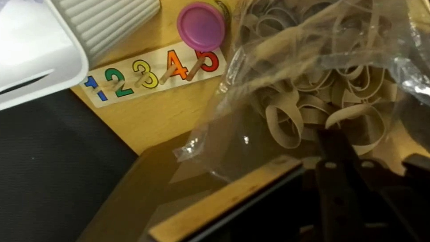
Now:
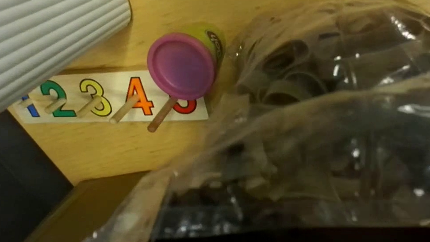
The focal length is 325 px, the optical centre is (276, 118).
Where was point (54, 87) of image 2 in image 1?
[114, 73]
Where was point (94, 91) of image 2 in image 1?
[143, 69]
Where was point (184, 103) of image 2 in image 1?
[209, 63]
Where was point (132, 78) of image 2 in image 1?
[168, 52]
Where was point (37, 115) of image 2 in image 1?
[105, 98]
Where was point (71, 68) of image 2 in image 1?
[124, 56]
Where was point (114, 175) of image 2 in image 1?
[168, 139]
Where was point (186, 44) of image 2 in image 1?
[202, 8]
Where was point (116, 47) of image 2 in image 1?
[153, 32]
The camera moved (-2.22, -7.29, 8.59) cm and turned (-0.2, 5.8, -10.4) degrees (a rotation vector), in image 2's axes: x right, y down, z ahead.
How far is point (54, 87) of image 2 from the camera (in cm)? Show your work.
In image 1: (114, 73)
Lens distortion: small
Without the rotation = (114, 73) rotated by (0.2, -5.8, 10.4) degrees = (82, 36)
Disparity in y = 36 − 87 = -51 px
Pixels from centre = 36 − 118 = -82 px
Depth = (focal length × move down − pixels from centre × move ahead) / disparity = (325 × (-7.29) − (-82) × 8.59) / (-51) = (-2369.25 − (-704.38)) / (-51) = -1664.87 / (-51) = 32.6 cm
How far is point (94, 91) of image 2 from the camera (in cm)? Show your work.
In image 1: (143, 69)
Lens distortion: small
Without the rotation = (143, 69) rotated by (0.2, -5.8, 10.4) degrees = (115, 38)
Disparity in y = 38 − 91 = -53 px
Pixels from centre = 38 − 118 = -80 px
Depth = (focal length × move down − pixels from centre × move ahead) / disparity = (325 × (-7.29) − (-80) × 8.59) / (-53) = (-2369.25 − (-687.2)) / (-53) = -1682.05 / (-53) = 31.7 cm
